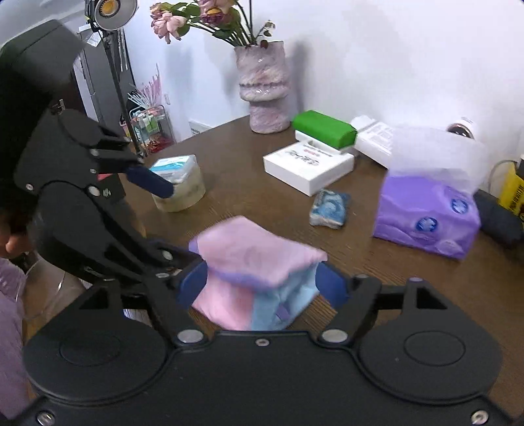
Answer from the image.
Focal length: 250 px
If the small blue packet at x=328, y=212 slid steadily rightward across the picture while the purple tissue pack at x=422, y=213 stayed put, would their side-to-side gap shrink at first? yes
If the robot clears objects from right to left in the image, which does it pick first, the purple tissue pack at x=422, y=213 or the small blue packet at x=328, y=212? the purple tissue pack
